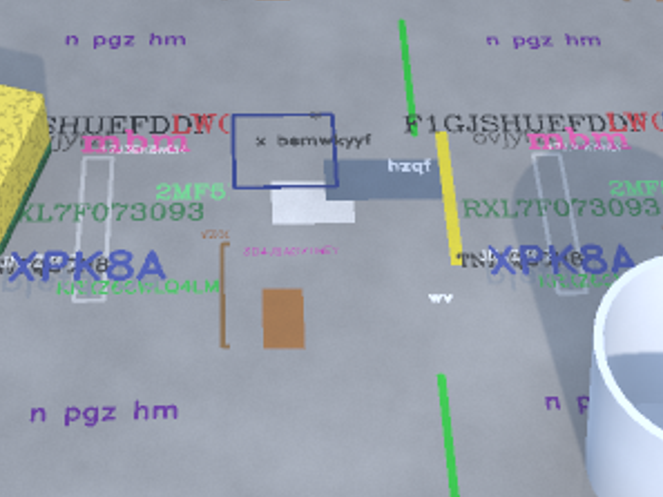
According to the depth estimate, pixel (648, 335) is 19.3in from the camera.
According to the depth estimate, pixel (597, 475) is 19.2in from the camera.
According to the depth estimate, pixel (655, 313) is 19.0in from the camera.
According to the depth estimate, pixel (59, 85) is 23.6in from the camera.
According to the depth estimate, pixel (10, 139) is 21.1in from the camera.
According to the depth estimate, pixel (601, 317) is 17.8in from the camera.
